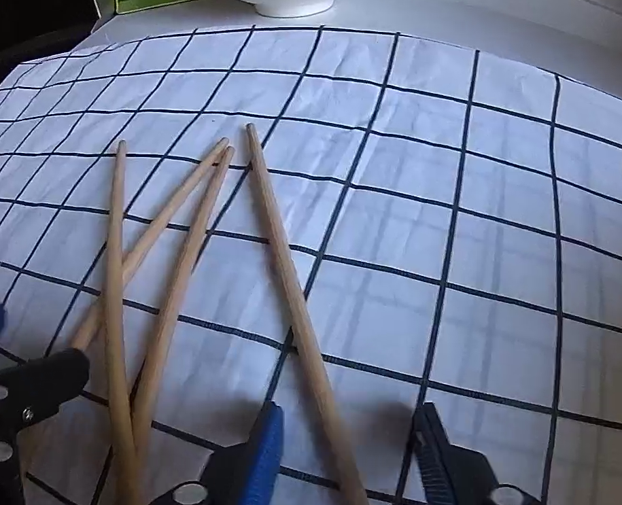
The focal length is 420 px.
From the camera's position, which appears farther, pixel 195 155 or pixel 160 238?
pixel 195 155

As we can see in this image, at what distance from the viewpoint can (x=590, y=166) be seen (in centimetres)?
18.4

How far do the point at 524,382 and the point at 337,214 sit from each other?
0.097 metres

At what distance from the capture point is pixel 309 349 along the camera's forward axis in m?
0.135

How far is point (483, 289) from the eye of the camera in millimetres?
146

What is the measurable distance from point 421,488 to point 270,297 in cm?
8.3

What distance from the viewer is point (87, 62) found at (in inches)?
11.34

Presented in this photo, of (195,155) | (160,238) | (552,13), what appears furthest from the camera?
(552,13)

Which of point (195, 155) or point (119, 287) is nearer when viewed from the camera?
point (119, 287)

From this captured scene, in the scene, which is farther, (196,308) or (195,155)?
(195,155)

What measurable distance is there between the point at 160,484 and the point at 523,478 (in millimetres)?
117

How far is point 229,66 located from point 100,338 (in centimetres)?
18.2

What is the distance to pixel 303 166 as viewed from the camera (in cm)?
19.0

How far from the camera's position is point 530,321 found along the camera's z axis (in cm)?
13.7

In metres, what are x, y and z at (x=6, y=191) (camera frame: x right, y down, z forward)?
(-0.193, -0.048, 0.213)

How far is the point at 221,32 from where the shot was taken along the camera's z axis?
0.848 ft

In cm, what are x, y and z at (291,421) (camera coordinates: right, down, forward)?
(-0.7, 5.2, 12.3)

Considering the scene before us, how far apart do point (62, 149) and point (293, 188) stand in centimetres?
16.0

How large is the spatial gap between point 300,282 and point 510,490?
0.104m

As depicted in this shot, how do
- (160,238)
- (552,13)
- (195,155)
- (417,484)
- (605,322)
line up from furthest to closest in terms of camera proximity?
(552,13) → (195,155) → (160,238) → (605,322) → (417,484)

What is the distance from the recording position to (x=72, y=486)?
0.364 feet

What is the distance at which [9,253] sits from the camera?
18.0 centimetres

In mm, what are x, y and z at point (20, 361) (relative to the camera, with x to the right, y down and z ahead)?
(-124, 39, 142)
